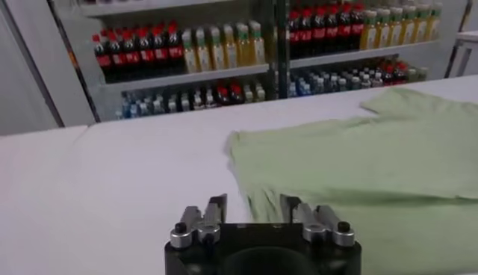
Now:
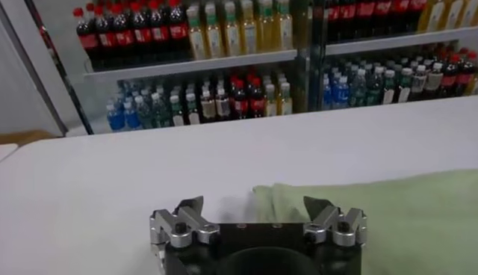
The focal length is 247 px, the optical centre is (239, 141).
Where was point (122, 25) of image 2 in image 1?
[131, 47]
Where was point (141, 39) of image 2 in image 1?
[146, 58]
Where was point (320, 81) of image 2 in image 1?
[287, 87]
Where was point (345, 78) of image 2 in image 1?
[308, 85]
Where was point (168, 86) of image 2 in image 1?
[166, 95]
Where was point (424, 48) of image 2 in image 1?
[370, 62]
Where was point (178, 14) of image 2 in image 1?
[175, 38]
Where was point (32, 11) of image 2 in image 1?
[65, 39]
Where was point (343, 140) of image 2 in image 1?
[279, 114]
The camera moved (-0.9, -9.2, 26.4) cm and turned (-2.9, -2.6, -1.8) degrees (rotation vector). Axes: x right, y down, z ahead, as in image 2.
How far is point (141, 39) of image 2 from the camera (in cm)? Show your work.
Same point in image 1: (146, 58)
Lens distortion: small
Corrected for the turn = (146, 58) rotated by (2.9, 2.6, 1.8) degrees = (160, 43)
Shift in x = 160 - 141 = 19 px
Pixels from centre = 160 - 239 = -79 px
Depth = (focal length × move right - pixels from centre × move ahead) / shift = (247 × (-0.9) - (-79) × 26.4) / 19 = (-222.3 - (-2085.6)) / 19 = 1863.3 / 19 = 98.1 cm
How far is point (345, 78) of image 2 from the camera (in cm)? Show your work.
Same point in image 1: (308, 85)
Lens distortion: small
Corrected for the turn = (308, 85) rotated by (2.9, 2.6, 1.8) degrees = (323, 73)
Shift in x = 323 - 345 = -22 px
Pixels from centre = 323 - 239 = 84 px
Depth = (focal length × move right - pixels from centre × move ahead) / shift = (247 × (-0.9) - 84 × 26.4) / (-22) = (-222.3 - 2217.6) / (-22) = -2439.9 / (-22) = 110.9 cm
